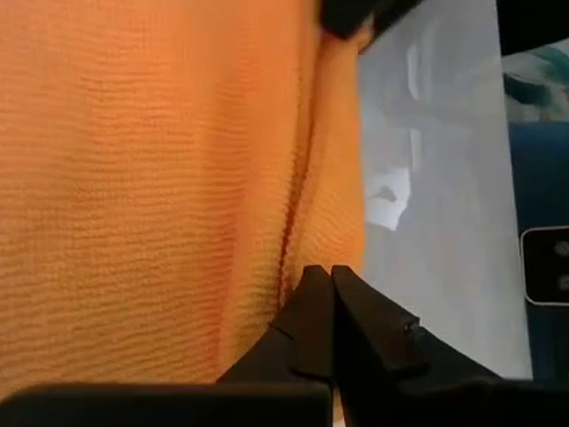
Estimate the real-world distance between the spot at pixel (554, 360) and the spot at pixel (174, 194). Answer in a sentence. The distance of the spot at pixel (554, 360) from the spot at pixel (174, 194) is about 9.8 inches.
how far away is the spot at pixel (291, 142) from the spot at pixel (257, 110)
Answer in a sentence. Measured in 3D, the distance from the spot at pixel (257, 110) to the spot at pixel (291, 142) is 0.5 inches.
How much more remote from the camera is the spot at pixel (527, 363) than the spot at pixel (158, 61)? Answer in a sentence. Compared with the spot at pixel (158, 61), the spot at pixel (527, 363) is farther from the lens by 5.4 inches.
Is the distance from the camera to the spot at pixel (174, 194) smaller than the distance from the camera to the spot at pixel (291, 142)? yes
